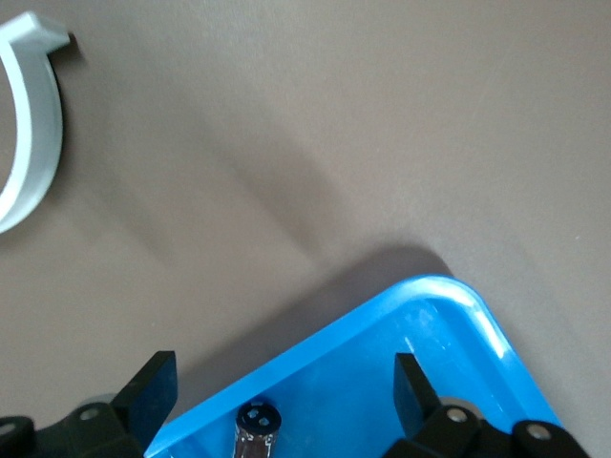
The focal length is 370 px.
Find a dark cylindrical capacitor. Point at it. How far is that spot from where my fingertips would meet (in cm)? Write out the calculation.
Where the fingertips would meet: at (285, 372), depth ≈ 16.4 cm
Dark cylindrical capacitor: at (258, 422), depth ≈ 23.4 cm
Ahead = object depth - fingertip depth = 23.4 - 16.4 = 7.0 cm
Right of the fingertips ≈ -2.2 cm
Down from the fingertips ≈ 5.8 cm
Straight-line distance = √(ahead² + right² + down²) = √(7.0² + (-2.2)² + 5.8²) = 9.4 cm
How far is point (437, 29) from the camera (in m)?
0.198
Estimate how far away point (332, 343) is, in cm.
20.8
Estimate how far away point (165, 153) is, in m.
0.216
